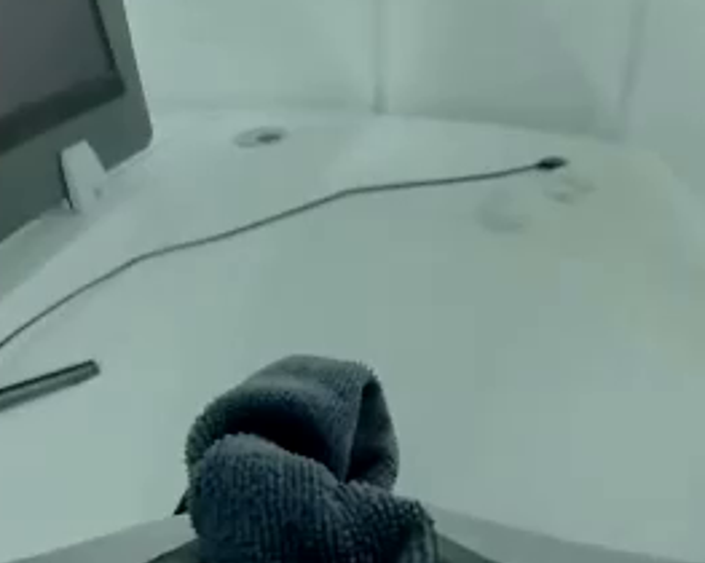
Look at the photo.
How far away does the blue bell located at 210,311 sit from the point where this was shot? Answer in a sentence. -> The camera can't see the blue bell from here.
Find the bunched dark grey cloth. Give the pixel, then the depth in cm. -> 309,545, 6.4cm
